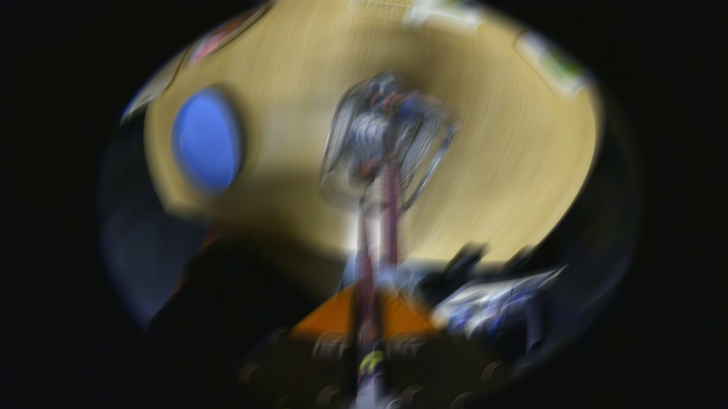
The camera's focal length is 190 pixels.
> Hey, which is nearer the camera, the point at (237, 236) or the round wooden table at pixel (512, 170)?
the round wooden table at pixel (512, 170)
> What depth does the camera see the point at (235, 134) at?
approx. 7.0 in
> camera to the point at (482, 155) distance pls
approx. 7.4 in
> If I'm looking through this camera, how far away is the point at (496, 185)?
approx. 8.3 in
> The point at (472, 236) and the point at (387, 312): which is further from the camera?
the point at (472, 236)
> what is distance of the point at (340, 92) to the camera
approx. 6.5 in
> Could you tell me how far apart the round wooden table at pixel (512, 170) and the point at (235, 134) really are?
approx. 14.7 in
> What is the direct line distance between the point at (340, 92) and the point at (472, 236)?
approx. 12.3 in
